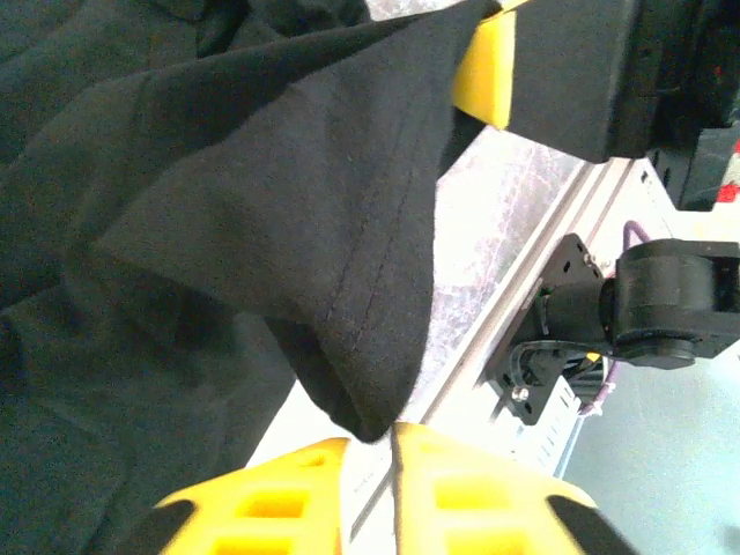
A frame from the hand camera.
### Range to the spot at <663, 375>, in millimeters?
around 534 millimeters

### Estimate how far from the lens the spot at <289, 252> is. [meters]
around 0.09 meters

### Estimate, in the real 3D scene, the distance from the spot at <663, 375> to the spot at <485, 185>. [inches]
around 13 inches

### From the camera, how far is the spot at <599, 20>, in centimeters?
around 13 centimeters

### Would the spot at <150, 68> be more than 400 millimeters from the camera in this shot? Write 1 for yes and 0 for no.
0

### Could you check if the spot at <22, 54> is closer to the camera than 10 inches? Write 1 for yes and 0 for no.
1

